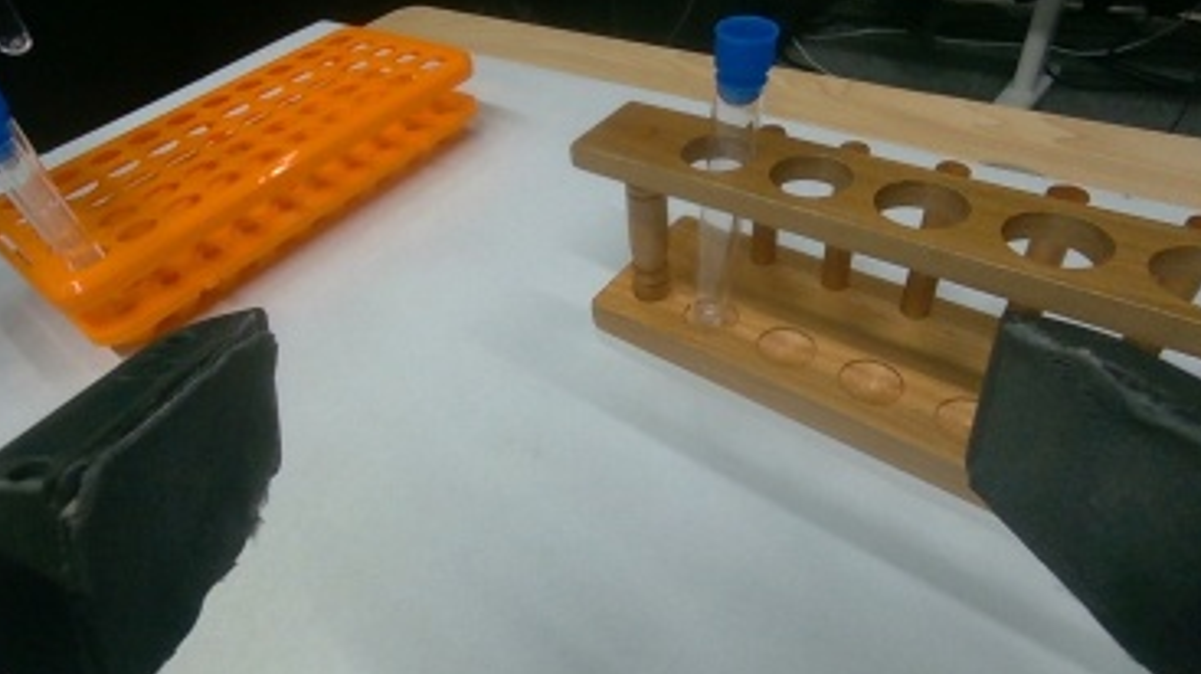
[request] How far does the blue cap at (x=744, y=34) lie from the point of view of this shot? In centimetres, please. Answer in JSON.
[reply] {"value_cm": 18.5}
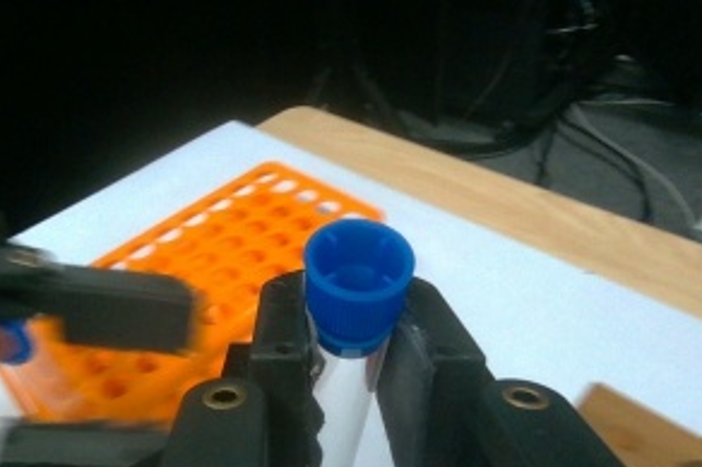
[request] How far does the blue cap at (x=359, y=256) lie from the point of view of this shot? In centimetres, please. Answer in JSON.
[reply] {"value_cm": 7.0}
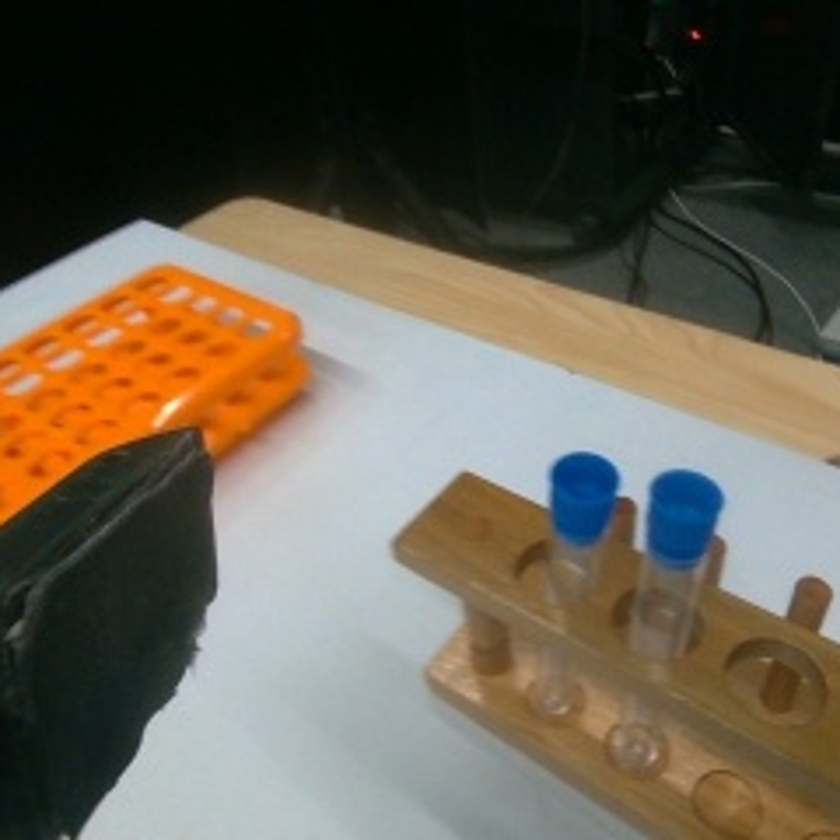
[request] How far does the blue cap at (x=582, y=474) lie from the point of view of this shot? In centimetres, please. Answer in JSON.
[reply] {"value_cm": 17.8}
